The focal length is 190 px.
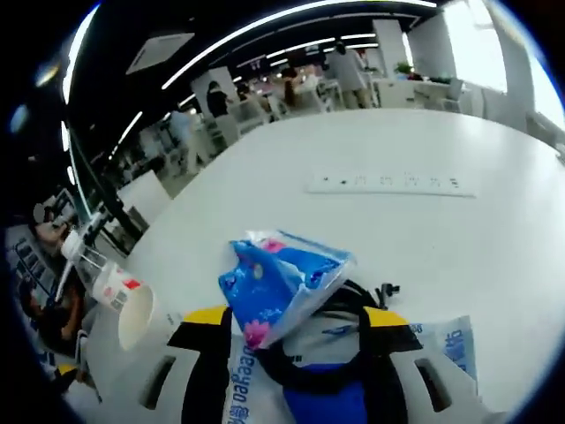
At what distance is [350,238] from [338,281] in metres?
0.095

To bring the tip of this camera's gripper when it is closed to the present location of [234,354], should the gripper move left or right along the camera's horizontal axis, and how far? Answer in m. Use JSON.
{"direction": "left", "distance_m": 0.061}

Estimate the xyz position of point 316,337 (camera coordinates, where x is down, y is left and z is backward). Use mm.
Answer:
(101, -21, -137)

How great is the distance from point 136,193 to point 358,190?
184.3 centimetres

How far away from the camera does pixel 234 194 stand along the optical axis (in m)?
0.387

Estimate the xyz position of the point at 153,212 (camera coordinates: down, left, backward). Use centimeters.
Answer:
(-7.7, 131.6, -142.3)

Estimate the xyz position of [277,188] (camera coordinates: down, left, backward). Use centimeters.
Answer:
(-6.0, 2.7, -35.0)

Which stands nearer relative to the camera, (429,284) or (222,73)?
(429,284)

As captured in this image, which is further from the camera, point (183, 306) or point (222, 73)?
point (222, 73)

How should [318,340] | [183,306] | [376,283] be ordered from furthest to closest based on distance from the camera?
1. [183,306]
2. [376,283]
3. [318,340]

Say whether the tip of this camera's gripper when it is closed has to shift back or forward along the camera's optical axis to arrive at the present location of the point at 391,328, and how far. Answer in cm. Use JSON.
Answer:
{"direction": "back", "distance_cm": 5.7}

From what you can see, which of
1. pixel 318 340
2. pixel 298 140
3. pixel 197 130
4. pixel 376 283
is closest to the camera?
pixel 318 340

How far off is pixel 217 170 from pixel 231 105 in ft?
7.454

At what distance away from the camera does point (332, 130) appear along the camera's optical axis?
526mm

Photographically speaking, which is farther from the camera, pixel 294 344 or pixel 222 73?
pixel 222 73

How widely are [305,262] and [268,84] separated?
11.135 feet

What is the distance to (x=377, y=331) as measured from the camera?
71 mm

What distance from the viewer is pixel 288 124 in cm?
74.4

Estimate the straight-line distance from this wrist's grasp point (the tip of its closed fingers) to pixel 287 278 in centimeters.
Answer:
2.2

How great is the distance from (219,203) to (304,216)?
20.9 centimetres

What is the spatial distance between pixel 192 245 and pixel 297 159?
29.6 cm

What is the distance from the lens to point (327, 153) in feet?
1.329

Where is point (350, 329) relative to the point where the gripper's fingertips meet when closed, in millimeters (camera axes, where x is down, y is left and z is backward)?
(37, -38, -6)

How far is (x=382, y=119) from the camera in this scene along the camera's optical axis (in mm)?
510

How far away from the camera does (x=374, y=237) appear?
0.206 m

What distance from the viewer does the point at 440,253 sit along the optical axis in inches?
6.20

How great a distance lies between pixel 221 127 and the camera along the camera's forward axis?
2.690 metres
